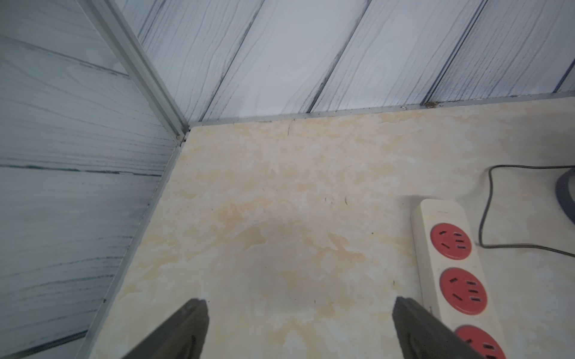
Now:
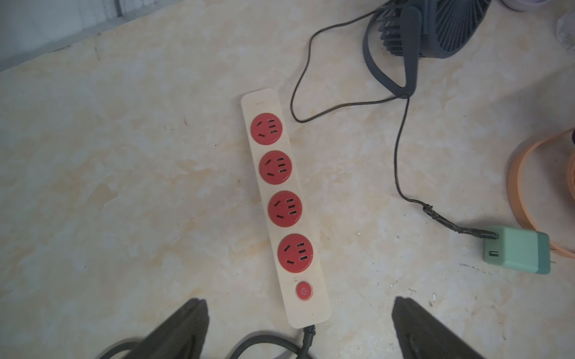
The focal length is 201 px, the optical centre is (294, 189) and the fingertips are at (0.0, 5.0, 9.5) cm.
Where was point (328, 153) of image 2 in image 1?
[520, 296]
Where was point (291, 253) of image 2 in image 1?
out of view
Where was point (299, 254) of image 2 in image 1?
out of view
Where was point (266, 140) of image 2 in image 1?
[450, 253]
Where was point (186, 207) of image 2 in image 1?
[327, 285]
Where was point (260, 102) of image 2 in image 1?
[443, 211]
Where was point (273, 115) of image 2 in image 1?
[460, 230]
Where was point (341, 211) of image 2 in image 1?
out of view
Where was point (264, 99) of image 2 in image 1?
[448, 210]
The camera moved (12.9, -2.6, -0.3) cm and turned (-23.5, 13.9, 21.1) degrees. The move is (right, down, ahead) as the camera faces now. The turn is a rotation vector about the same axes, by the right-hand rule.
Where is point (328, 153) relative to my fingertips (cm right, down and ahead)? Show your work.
In image 1: (520, 296)
Lens distortion: small
Corrected for the turn = (520, 296) rotated by (23.5, -13.9, -21.1) degrees = (430, 137)
Shift in x = 430 - 328 = 102 px
Pixels from centre = 430 - 294 = 136 px
Depth = (focal length * move right - pixels from centre * move ahead) / shift = (201 * 12.9 - 136 * (-0.3)) / 102 = (2592.9 - (-40.8)) / 102 = 2633.7 / 102 = 25.8 cm
Right of the camera ~ 4.4 cm
Down from the camera ~ -4.4 cm
Offset = (right, down, depth) - fingertips = (4.4, -4.4, 25.8) - (0.0, 5.0, 9.5) = (4.4, -9.4, 16.3) cm
Between the fingers? no
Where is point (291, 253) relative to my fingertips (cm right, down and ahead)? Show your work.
In image 1: out of view, so can't triangulate
Depth by eye ~ 21.0 cm
Right of the camera ~ -0.3 cm
Down from the camera ~ 6.2 cm
Offset = (right, down, depth) - fingertips = (-0.3, 6.2, 21.0) - (0.0, 5.0, 9.5) = (-0.3, 1.2, 11.5) cm
Between the fingers? no
